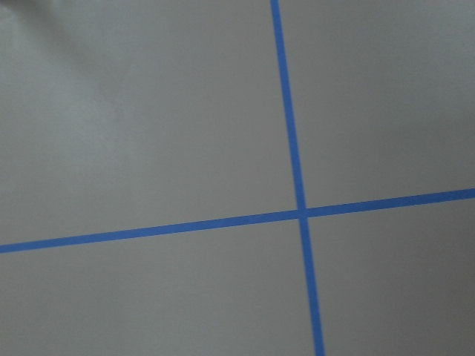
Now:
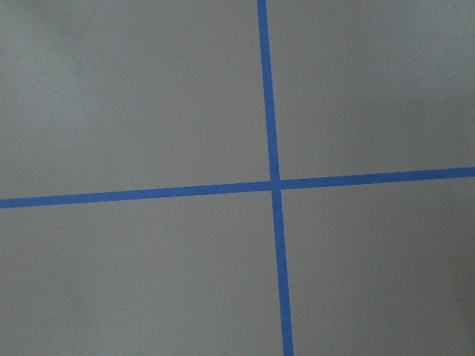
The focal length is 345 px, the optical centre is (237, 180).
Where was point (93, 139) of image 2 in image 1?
[132, 179]
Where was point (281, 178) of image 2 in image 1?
[307, 206]
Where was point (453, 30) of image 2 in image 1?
[465, 56]
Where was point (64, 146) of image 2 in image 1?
[106, 187]
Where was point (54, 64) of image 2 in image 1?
[95, 114]
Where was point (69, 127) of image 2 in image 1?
[110, 169]
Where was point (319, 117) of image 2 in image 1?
[340, 146]
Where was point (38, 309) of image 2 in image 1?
[86, 340]
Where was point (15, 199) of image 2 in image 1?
[63, 238]
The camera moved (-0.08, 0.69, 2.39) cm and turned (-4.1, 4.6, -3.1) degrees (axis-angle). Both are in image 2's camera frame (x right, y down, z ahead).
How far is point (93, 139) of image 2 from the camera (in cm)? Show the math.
In image 1: (132, 179)
Lens distortion: small
With the camera's turn undone = (132, 179) rotated by (4.1, -4.6, 3.1) degrees = (101, 147)
Shift in x = 101 - 93 = 8 px, too small to triangulate
Estimated depth: about 38.1 cm
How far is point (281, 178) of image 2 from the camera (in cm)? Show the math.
In image 1: (307, 206)
Lens distortion: small
With the camera's turn undone = (307, 206) rotated by (4.1, -4.6, 3.1) degrees = (278, 184)
Shift in y = 184 - 178 = 6 px, too small to triangulate
Estimated depth: about 36.3 cm
